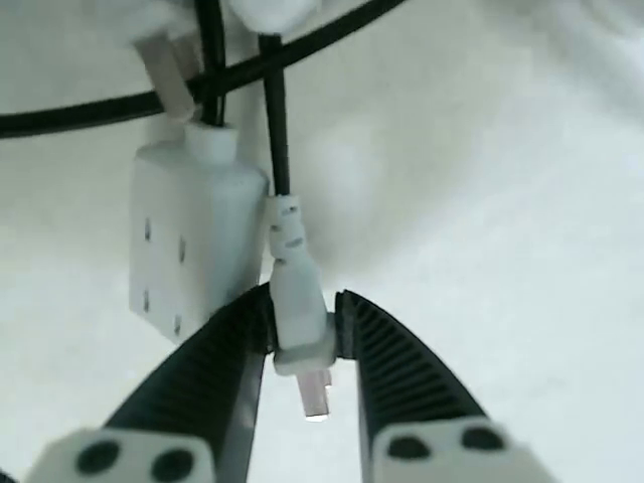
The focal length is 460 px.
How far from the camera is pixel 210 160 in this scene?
109mm

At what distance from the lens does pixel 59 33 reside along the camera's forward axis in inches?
4.36

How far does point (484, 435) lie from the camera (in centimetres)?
7.8

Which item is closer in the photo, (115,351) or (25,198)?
(25,198)

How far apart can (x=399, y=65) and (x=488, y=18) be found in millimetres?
21

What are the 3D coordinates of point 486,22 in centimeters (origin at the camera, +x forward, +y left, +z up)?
(10.2, -3.8, 4.7)

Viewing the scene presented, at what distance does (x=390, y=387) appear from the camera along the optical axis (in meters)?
0.093

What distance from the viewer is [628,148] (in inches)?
4.42

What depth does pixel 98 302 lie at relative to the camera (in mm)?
154

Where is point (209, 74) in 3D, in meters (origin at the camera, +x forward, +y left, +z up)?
(0.103, 0.024, 0.036)

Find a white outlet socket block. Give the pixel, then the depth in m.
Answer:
[187, 236], 0.112 m

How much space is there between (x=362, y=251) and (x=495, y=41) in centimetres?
6.3

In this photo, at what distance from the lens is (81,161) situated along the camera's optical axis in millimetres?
128

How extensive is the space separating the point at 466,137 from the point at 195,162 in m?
0.067

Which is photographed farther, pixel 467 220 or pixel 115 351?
pixel 115 351

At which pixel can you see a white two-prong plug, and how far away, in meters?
(293, 266), 0.113 meters

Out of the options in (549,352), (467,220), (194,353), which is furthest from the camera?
(549,352)

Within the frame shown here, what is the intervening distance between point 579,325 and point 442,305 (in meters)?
0.042

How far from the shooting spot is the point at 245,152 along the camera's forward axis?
4.82 inches
